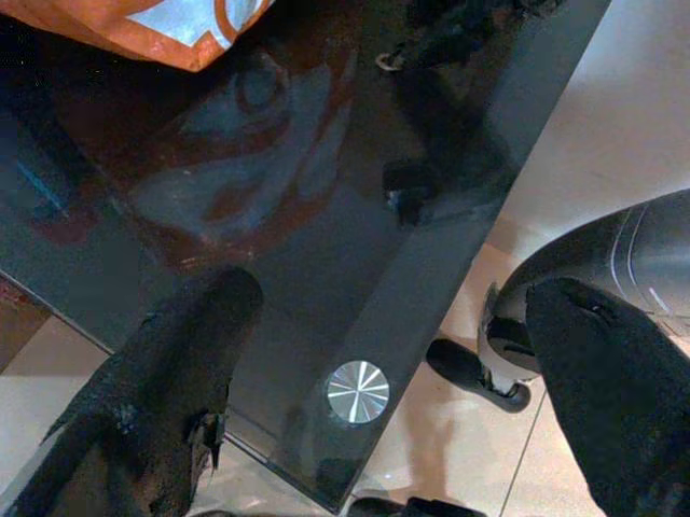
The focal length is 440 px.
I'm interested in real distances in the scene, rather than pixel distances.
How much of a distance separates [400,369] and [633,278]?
0.229m

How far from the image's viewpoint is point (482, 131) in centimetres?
28.1

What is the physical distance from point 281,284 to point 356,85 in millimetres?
155

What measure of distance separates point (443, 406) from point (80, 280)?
0.656 metres

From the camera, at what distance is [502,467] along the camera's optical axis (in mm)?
716

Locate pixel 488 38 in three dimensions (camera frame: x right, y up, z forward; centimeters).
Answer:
(10.3, 16.6, 32.1)

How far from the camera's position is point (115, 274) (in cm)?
23.1

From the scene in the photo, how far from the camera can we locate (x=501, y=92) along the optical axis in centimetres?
29.7

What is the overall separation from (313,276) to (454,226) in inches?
3.37

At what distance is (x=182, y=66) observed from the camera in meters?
0.273

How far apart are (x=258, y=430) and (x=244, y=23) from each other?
25.9cm

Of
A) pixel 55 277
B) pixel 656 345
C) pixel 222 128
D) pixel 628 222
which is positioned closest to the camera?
pixel 656 345

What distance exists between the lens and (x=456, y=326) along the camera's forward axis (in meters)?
0.812

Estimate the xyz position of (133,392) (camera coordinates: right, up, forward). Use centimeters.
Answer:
(-3.0, -1.8, 6.0)

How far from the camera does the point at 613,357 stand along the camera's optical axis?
0.072m

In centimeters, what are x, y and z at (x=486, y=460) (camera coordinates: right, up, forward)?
(22.7, -33.1, 72.0)

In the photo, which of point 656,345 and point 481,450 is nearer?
point 656,345

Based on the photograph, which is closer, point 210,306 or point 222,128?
point 210,306

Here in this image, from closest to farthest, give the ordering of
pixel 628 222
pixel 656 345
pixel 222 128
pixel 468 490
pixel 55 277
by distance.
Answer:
pixel 656 345, pixel 55 277, pixel 222 128, pixel 628 222, pixel 468 490

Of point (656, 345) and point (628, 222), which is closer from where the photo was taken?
point (656, 345)

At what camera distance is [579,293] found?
0.087 metres

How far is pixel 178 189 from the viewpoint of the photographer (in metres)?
0.257

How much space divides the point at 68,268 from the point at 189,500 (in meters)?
0.207
